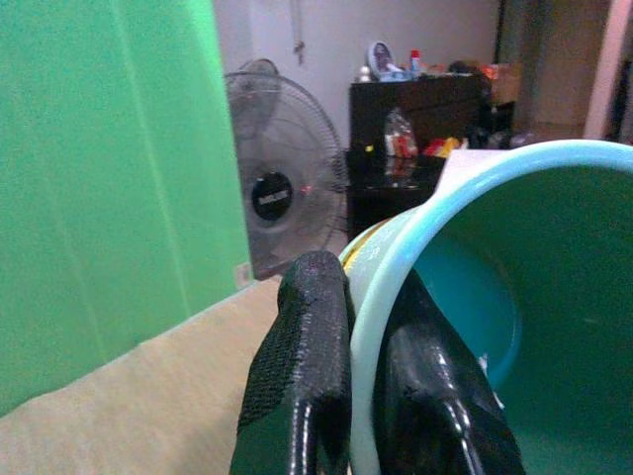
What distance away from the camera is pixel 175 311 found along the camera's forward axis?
0.393 metres

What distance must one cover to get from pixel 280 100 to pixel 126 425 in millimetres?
576

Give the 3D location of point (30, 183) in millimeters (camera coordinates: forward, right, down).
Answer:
(284, -204, -39)

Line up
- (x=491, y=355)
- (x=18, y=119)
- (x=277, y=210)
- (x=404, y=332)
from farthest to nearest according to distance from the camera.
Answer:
(x=277, y=210)
(x=18, y=119)
(x=491, y=355)
(x=404, y=332)

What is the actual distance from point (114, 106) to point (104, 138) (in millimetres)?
26

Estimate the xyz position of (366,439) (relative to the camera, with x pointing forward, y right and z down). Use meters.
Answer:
(0.062, 0.007, 0.031)

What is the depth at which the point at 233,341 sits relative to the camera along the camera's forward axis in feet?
1.202

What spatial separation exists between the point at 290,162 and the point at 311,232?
0.517 ft

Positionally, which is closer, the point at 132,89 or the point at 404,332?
the point at 404,332

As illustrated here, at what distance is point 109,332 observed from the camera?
35.1 cm

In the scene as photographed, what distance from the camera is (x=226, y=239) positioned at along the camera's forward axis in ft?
1.365

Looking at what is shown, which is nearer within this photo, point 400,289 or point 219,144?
point 400,289

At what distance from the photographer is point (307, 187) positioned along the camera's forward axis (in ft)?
2.618

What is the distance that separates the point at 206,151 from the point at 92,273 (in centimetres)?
14.3

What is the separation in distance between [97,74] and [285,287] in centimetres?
29.9

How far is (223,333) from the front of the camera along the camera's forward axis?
1.241 feet

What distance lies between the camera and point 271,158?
2.390ft

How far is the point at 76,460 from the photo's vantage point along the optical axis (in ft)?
0.878

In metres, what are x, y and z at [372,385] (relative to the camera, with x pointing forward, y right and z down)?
(0.062, 0.008, 0.023)

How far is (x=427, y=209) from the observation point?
0.066 meters

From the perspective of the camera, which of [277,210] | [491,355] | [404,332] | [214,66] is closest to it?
[404,332]

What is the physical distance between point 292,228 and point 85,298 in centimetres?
49.5

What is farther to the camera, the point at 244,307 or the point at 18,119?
the point at 244,307
